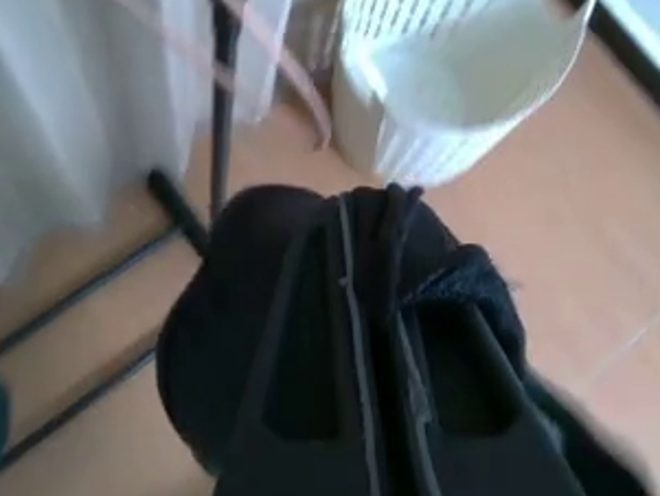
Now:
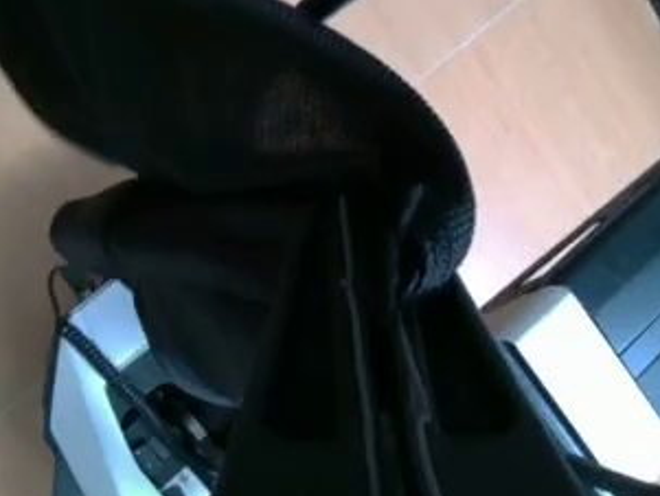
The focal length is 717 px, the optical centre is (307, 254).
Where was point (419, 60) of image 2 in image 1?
[584, 361]
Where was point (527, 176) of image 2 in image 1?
out of view
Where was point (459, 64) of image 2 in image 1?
[625, 364]
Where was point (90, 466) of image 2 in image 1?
out of view
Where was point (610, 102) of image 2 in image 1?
out of view
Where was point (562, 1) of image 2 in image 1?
out of view
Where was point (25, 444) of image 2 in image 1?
out of view
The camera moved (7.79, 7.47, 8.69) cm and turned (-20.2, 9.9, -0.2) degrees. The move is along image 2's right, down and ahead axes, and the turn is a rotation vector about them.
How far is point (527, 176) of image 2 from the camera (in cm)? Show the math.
Match in image 1: out of view, so can't triangulate
Estimated depth ≈ 143.9 cm
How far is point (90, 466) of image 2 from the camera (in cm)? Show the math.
Match in image 1: out of view, so can't triangulate
Estimated depth ≈ 96.0 cm
